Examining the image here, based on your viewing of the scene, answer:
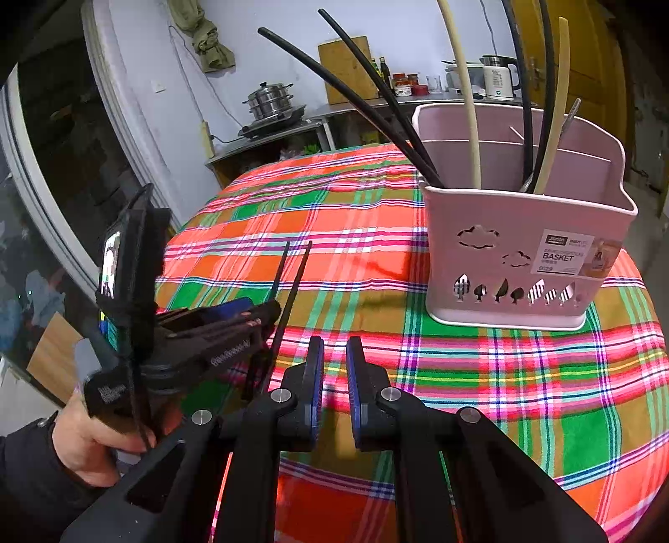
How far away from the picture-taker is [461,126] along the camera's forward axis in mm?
151

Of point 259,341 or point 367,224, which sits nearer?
point 259,341

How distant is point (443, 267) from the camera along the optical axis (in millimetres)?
152

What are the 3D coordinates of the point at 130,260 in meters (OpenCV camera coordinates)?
(-0.098, -0.010, 0.097)

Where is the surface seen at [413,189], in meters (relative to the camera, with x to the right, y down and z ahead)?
(0.111, -0.124, 0.324)

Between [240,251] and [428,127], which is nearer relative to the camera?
[428,127]

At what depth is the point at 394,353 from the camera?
176mm

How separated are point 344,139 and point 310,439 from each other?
1565 mm

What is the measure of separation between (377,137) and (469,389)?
5.061ft

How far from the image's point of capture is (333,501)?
4.28 inches

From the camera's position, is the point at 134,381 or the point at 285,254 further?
the point at 285,254

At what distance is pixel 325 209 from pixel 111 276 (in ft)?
0.917

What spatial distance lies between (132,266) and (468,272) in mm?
188

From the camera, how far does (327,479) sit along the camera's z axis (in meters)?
0.121

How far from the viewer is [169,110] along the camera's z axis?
94.1 cm

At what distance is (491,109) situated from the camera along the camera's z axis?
0.131 meters

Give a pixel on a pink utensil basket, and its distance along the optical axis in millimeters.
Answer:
[501,259], 126 millimeters

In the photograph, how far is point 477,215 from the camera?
4.45 inches
